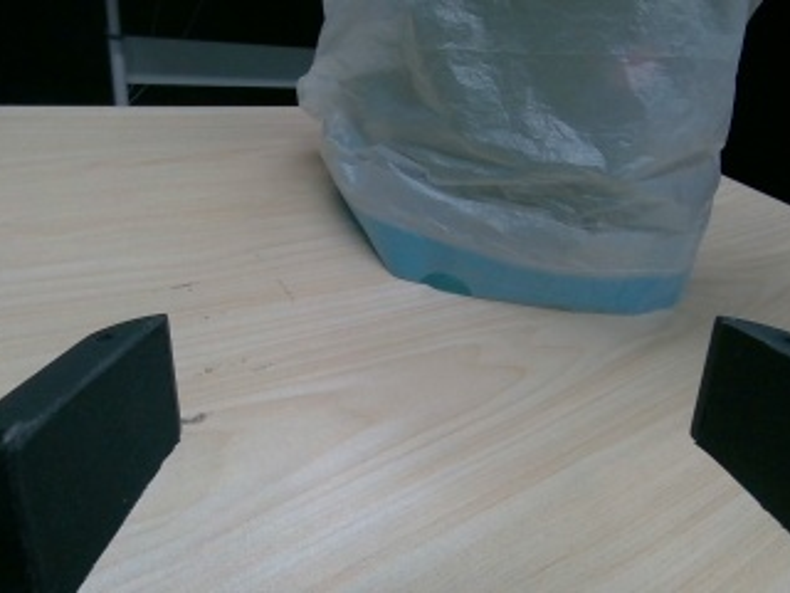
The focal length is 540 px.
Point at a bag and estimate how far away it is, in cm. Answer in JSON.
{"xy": [532, 137], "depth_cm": 25.1}
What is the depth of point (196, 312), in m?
0.240
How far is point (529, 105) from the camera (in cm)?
24.5
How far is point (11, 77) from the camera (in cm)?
181.2
